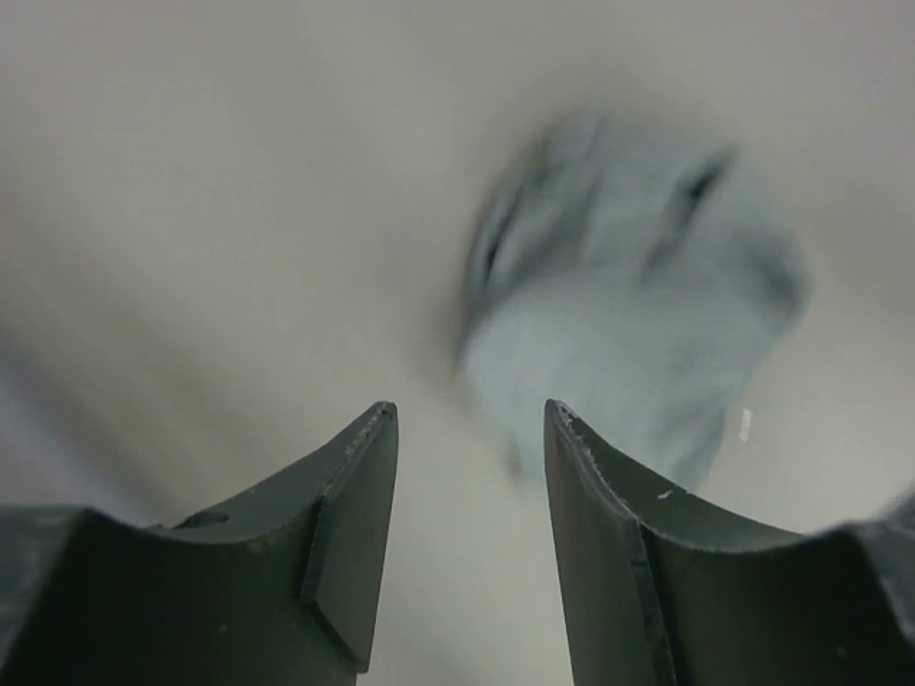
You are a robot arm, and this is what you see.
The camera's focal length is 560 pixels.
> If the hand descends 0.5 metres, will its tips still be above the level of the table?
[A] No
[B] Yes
A
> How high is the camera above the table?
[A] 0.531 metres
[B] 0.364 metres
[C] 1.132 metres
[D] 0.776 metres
B
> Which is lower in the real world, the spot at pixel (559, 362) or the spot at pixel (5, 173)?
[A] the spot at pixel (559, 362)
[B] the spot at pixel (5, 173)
B
